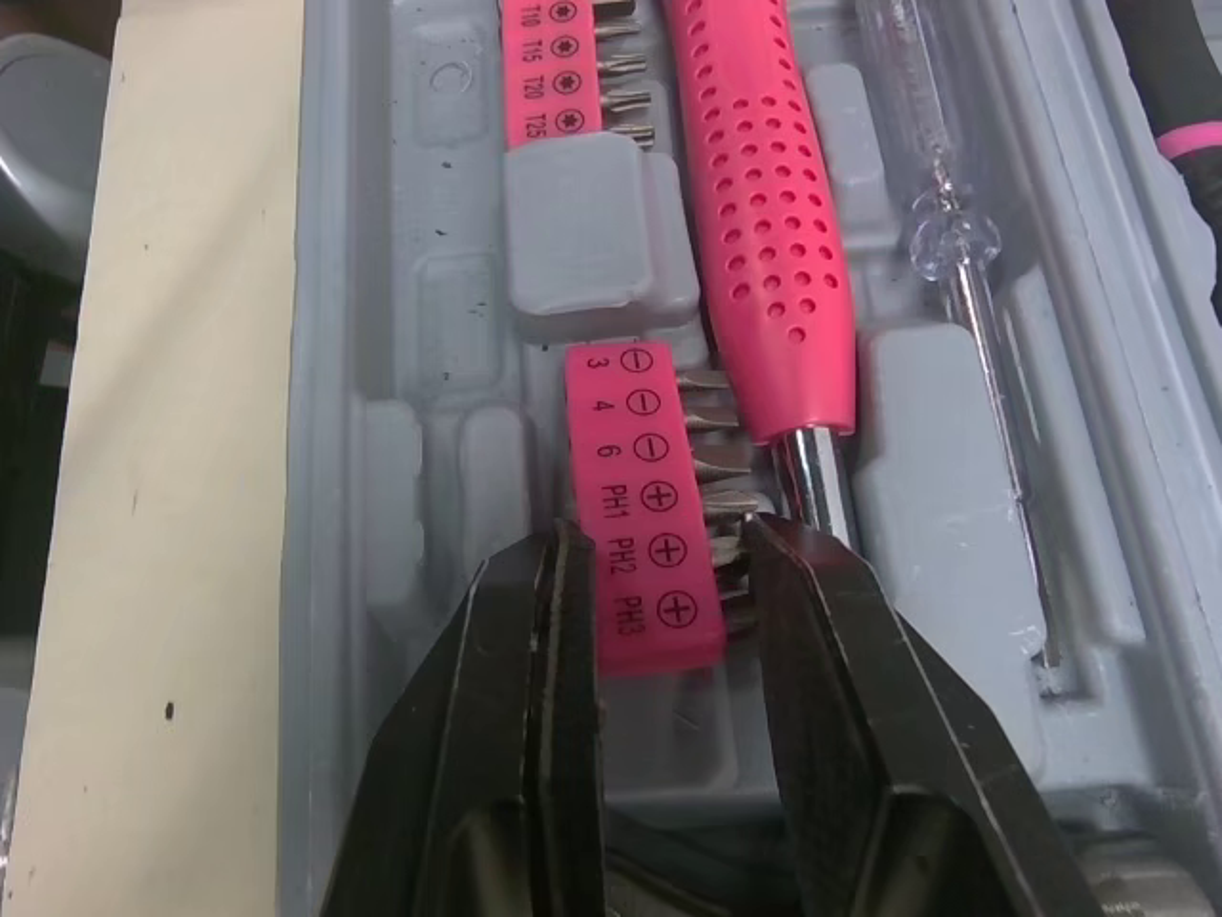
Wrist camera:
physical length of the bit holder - 1.9 inches.
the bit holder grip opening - 0.7 inches.
